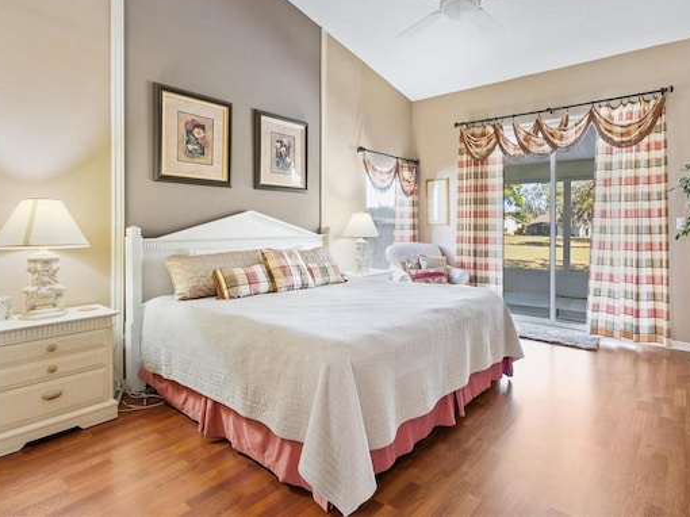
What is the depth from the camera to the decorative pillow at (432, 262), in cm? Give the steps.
Edges: (418, 262), (447, 263)
Real size parallel to the image plane ~ 35.7 cm
Size in pixels = sqrt((447 - 418)**2 + (263 - 262)**2) = 29 px
Focal length ~ 400 px
Depth = focal length * real size / size in pixels = 400 * 35.7 / 29 = 492.4 cm
